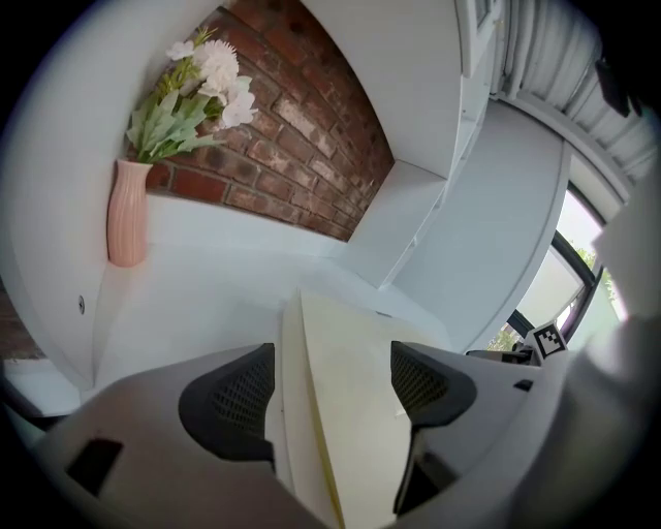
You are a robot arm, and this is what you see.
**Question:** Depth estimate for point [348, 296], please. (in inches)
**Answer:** 17.2 in or so.

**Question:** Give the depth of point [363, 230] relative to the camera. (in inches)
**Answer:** Looks like 25.4 in.

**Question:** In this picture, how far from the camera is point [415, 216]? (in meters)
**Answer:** Somewhere near 0.536 m.

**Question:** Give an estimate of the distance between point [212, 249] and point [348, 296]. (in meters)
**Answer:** Roughly 0.355 m.

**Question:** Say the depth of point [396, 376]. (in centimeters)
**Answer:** Maybe 7.7 cm.

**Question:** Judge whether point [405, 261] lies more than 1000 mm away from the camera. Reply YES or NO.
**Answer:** NO

